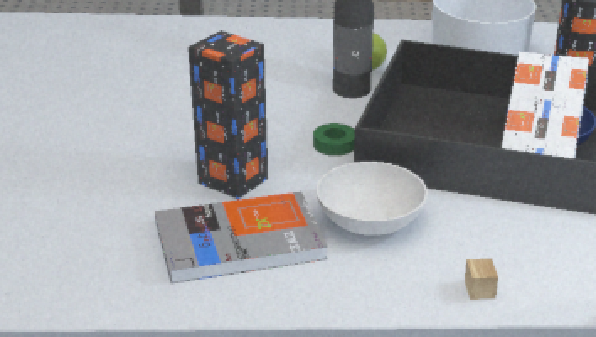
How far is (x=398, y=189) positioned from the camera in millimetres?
1309

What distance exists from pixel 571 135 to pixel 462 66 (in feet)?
1.00

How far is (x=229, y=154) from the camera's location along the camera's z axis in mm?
1298

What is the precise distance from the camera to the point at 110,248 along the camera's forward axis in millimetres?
1234

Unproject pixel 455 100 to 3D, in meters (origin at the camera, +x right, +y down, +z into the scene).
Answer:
(0.244, -0.106, 1.564)

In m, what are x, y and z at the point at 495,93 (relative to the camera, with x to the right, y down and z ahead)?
(0.310, -0.118, 1.572)

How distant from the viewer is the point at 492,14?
5.747 ft

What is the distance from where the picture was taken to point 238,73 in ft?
4.08

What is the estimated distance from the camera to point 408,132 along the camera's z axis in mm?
1476

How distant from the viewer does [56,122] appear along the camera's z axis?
4.940ft

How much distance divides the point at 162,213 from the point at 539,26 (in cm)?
88.1

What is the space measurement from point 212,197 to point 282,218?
4.74 inches

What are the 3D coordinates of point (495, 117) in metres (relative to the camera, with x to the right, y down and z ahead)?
(0.299, -0.079, 1.517)

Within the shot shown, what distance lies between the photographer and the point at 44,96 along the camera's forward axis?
157.4 centimetres

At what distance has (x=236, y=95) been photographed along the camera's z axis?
1253 millimetres
